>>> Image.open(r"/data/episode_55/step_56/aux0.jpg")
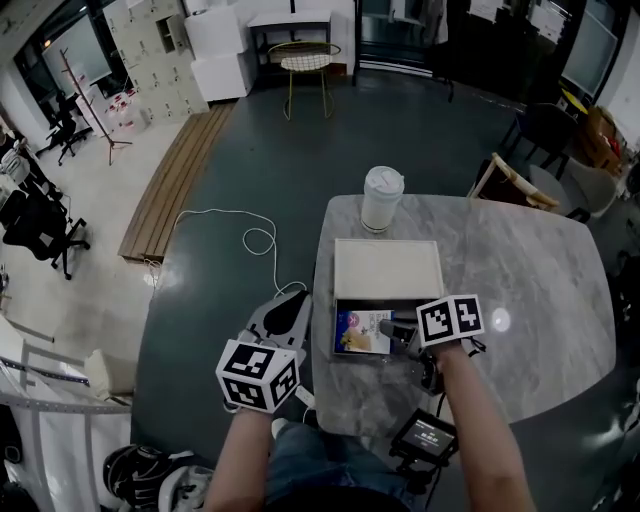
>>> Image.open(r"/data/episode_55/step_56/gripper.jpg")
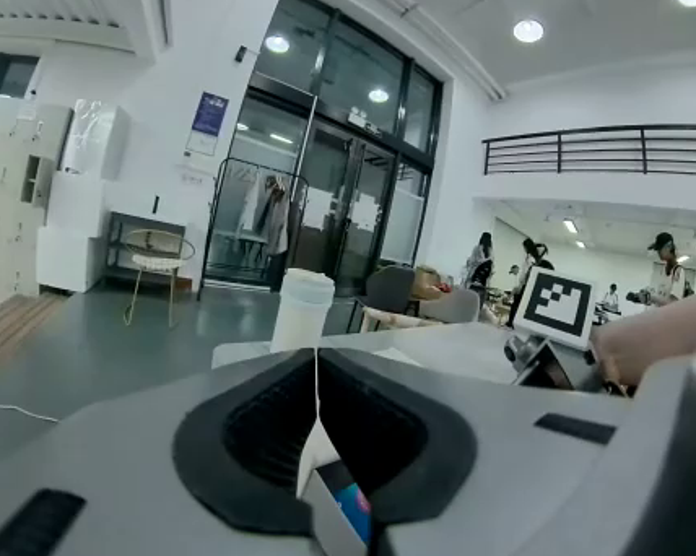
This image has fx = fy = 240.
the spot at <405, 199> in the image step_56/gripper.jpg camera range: 14 ft.
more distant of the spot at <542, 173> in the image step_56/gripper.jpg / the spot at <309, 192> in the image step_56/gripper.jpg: The spot at <542, 173> in the image step_56/gripper.jpg.
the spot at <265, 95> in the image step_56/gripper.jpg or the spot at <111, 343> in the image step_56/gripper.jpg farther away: The spot at <265, 95> in the image step_56/gripper.jpg.
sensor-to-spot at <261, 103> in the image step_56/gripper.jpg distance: 8 ft.
